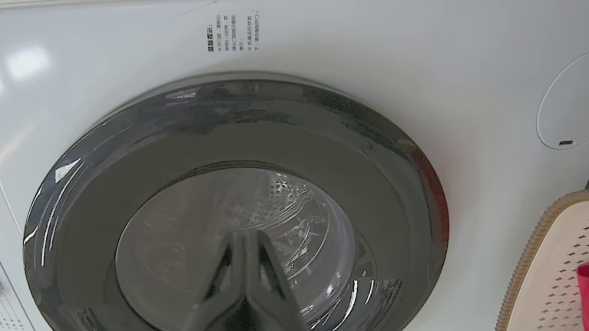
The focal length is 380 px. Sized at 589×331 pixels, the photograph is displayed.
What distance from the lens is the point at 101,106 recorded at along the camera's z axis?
12.75 inches

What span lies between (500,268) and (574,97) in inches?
9.17

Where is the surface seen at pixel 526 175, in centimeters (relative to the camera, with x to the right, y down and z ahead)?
(25.3, 1.2, 44.9)

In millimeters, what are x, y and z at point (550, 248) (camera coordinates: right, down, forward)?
(265, 87, 424)

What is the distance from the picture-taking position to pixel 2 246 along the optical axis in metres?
0.37

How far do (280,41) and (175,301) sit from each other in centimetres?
35.7

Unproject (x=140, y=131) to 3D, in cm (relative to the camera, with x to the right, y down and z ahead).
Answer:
(-13.2, -2.9, 31.3)

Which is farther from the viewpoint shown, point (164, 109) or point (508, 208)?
point (508, 208)

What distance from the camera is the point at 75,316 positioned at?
1.317ft

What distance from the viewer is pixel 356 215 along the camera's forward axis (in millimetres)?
400

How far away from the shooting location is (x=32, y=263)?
0.37 metres

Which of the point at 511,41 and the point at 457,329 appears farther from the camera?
the point at 457,329

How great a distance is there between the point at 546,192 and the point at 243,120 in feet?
1.20

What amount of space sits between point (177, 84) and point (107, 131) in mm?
74

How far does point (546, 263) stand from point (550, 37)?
0.23m

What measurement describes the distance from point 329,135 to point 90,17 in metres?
0.23

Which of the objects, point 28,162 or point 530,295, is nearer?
point 28,162

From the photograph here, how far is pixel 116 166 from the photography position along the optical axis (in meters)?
0.33

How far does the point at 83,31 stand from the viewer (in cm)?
29.6

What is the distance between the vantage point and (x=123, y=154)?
0.32 metres

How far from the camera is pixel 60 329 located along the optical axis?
1.309ft
